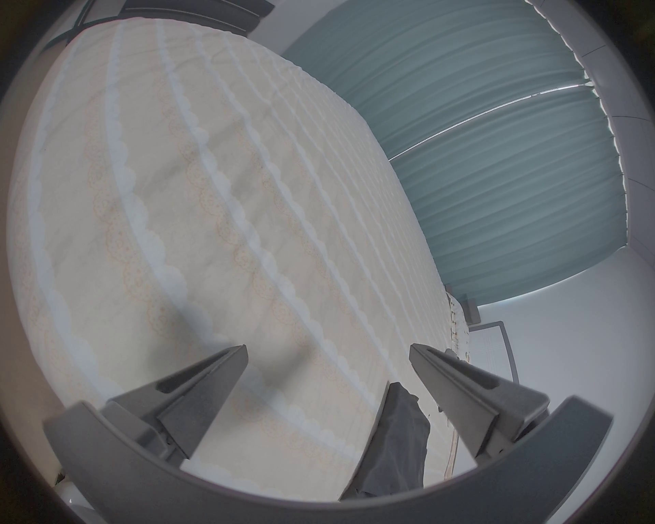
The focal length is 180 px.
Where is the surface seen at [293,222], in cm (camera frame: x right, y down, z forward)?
(-3.8, -4.4, 19.6)

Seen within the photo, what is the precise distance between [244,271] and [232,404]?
0.102 metres

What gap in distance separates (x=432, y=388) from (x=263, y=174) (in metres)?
0.228

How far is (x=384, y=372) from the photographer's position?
0.249 m

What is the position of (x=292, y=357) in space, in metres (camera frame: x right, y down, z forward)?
(-0.030, 0.084, 0.145)

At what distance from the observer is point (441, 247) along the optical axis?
57.64 inches

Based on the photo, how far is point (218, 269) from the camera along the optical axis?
121 millimetres

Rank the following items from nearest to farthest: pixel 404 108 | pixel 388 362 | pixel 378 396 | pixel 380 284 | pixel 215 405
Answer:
pixel 215 405
pixel 378 396
pixel 388 362
pixel 380 284
pixel 404 108

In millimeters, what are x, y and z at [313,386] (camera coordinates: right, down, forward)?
(-13, 119, 149)

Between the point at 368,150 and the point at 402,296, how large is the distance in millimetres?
603

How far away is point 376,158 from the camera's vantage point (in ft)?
2.361

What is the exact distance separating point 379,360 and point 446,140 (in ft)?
5.277

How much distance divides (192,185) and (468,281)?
205.6cm

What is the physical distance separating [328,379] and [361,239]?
0.228 m

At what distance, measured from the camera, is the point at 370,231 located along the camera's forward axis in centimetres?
35.8

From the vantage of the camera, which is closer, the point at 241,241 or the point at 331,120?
the point at 241,241

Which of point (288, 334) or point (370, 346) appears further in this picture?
point (370, 346)

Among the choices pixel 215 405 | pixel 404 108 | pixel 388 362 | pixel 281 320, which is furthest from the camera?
pixel 404 108

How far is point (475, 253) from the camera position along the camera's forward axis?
1330 millimetres

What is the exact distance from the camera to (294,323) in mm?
158

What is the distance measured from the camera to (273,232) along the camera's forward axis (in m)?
0.170

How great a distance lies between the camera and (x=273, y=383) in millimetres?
122

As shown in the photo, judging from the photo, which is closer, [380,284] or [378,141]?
[380,284]
